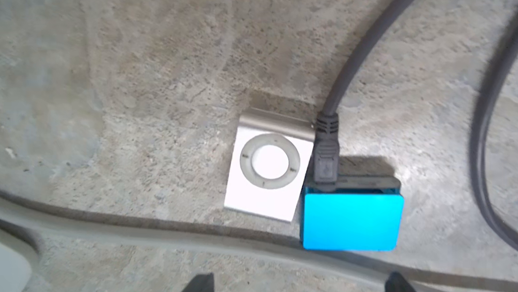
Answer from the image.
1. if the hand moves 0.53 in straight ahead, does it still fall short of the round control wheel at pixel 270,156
Yep.
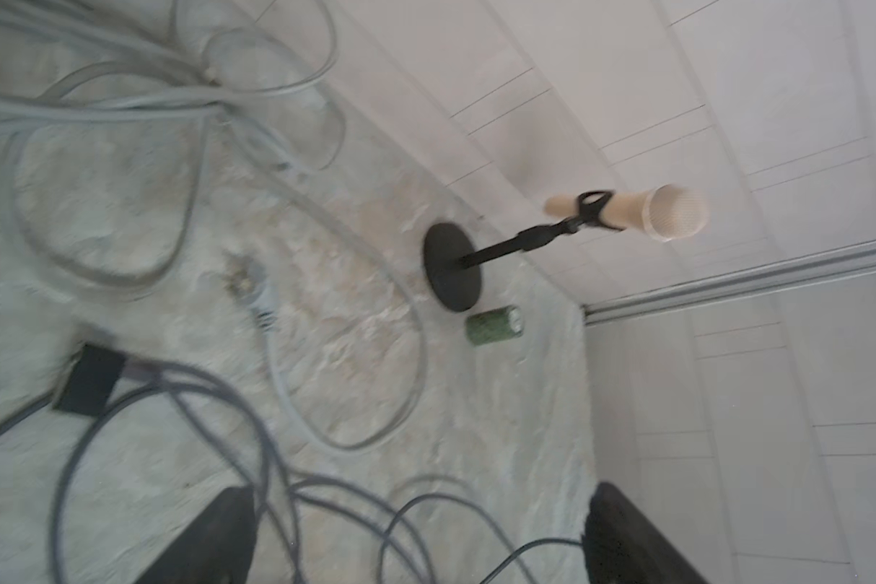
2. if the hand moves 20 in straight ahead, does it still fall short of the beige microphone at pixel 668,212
Nope.
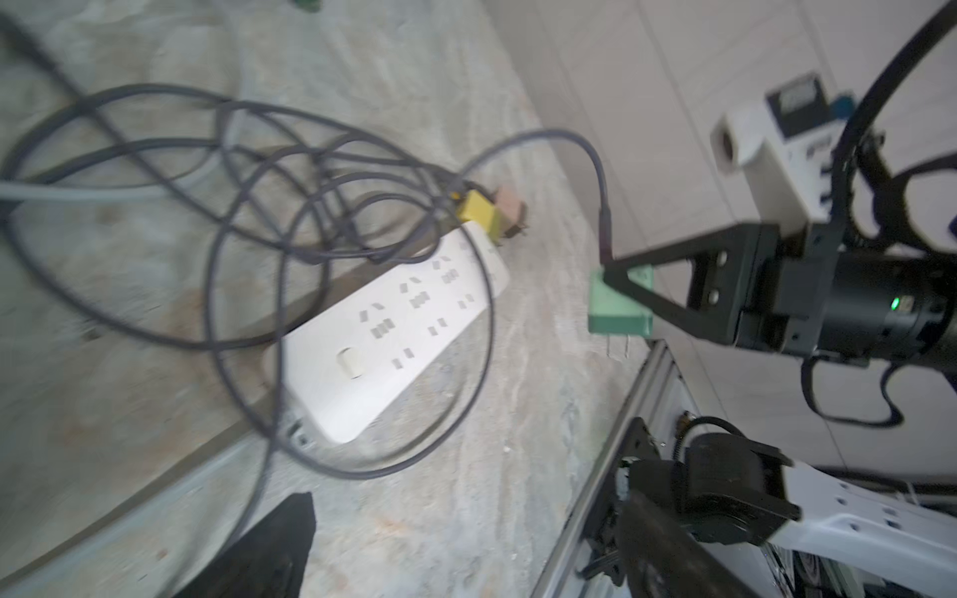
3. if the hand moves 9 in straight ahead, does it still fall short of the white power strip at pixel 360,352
Nope.
